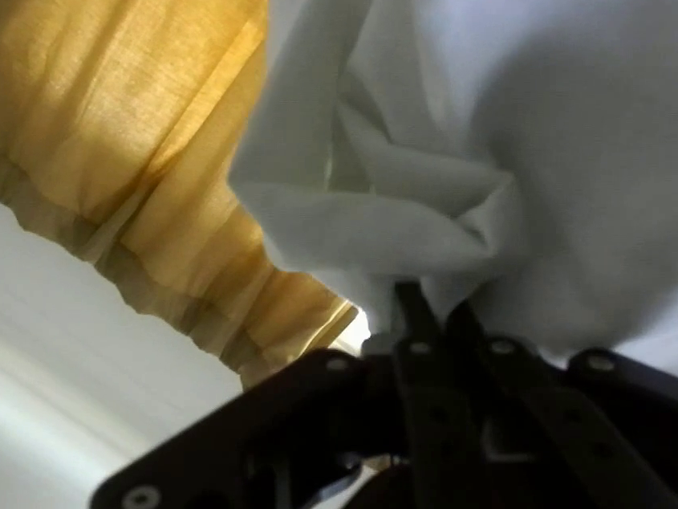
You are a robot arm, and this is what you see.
sensor-to-spot at pixel column 168, row 486 distance: 8.5cm
closer one (the spot at pixel column 303, row 357, the spot at pixel column 200, row 364): the spot at pixel column 303, row 357
depth of the spot at pixel column 42, row 486: 118.2cm
farther item, the spot at pixel column 383, row 291 vs the spot at pixel column 115, row 264: the spot at pixel column 115, row 264
straight-line distance the spot at pixel column 115, row 264 to the spot at pixel column 643, row 260: 105.1cm
